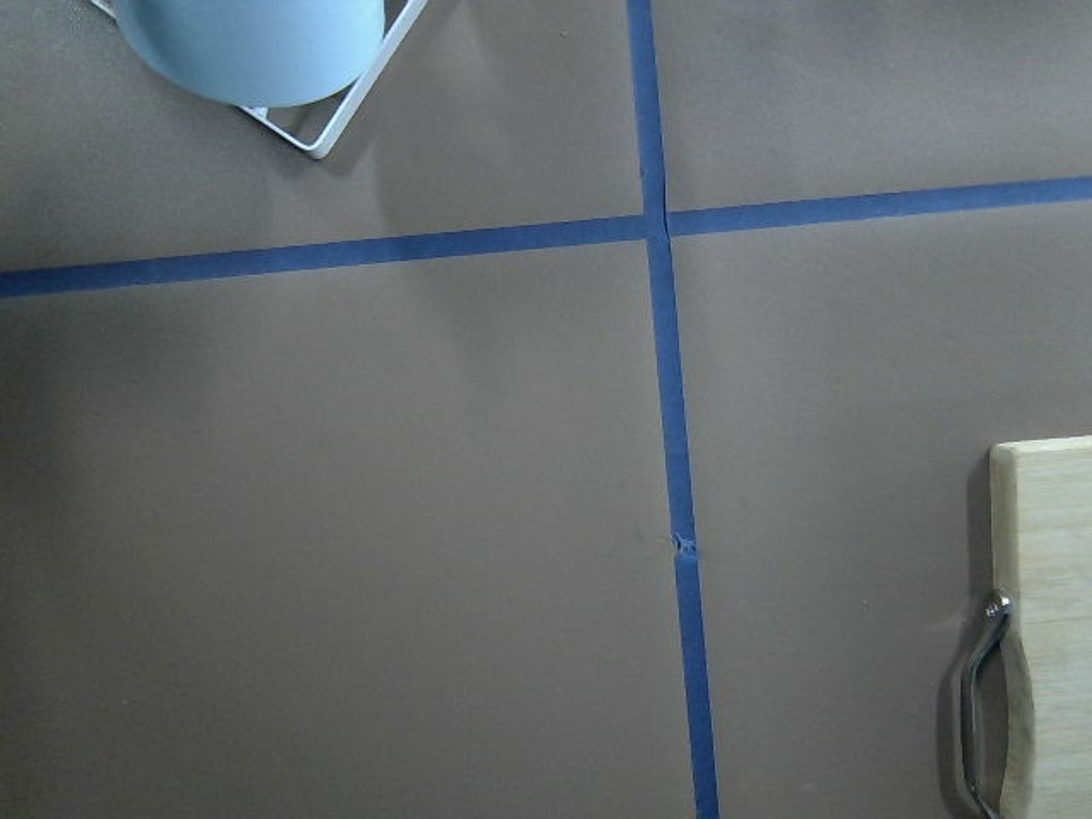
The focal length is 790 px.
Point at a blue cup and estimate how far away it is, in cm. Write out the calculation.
Location: (241, 52)
Edge pixels: (139, 53), (376, 53)
Span in pixels = 376 - 139 = 237 px
Actual span ≈ 6.3 cm
Depth = focal length × actual span / span in pixels = 790 × 6.3 / 237 = 21.0 cm
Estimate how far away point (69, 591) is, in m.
0.321
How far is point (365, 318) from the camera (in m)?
0.319
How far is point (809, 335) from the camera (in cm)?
32.8
